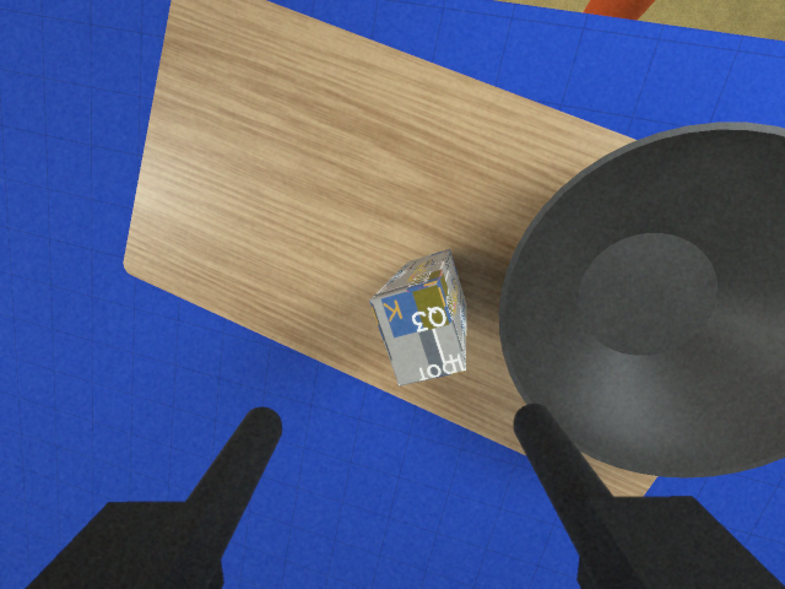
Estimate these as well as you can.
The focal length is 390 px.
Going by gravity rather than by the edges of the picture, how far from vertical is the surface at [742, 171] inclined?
45°
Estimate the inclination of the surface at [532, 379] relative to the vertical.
40°
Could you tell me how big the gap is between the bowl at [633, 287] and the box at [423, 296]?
2 cm
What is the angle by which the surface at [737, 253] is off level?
39°
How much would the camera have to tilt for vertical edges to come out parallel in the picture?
73°
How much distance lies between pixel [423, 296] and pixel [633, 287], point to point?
20 cm
